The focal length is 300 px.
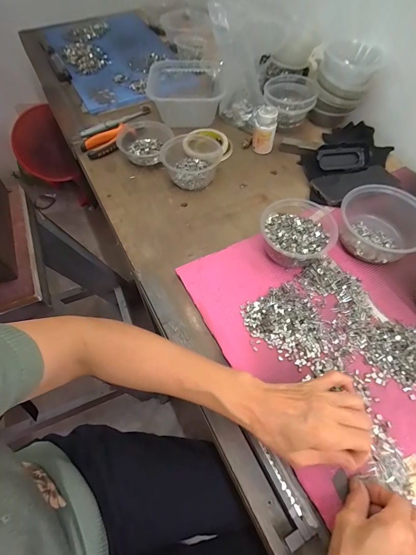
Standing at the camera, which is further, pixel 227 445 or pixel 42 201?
pixel 42 201

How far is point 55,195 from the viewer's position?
1.58 metres

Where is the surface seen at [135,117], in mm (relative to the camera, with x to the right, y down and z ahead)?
(-173, -381, 716)

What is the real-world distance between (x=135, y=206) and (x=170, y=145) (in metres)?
0.14

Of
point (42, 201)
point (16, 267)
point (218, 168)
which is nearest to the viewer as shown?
point (16, 267)

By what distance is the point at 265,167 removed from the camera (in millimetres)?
631

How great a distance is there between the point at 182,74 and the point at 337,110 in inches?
14.90

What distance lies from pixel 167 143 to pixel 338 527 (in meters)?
0.61

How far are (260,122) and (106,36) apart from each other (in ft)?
2.21

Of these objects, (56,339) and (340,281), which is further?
(340,281)

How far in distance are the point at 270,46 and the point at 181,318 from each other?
628mm

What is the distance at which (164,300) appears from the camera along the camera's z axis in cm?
47.6

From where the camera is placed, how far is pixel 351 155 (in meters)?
0.62

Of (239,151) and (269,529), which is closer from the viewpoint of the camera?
(269,529)

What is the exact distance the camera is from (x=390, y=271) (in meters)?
0.49

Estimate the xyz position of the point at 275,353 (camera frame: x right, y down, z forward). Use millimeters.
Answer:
(93, 105, 416)

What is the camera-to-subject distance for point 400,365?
1.320ft

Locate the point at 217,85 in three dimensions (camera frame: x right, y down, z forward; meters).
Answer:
(0.023, -0.467, 0.736)

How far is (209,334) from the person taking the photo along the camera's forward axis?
0.44 m

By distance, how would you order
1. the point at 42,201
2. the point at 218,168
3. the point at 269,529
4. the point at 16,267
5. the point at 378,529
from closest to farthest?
the point at 378,529 < the point at 269,529 < the point at 16,267 < the point at 218,168 < the point at 42,201

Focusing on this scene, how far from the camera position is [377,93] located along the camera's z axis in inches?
24.70

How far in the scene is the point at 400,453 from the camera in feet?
1.16

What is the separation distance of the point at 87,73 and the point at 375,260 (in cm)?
83.8
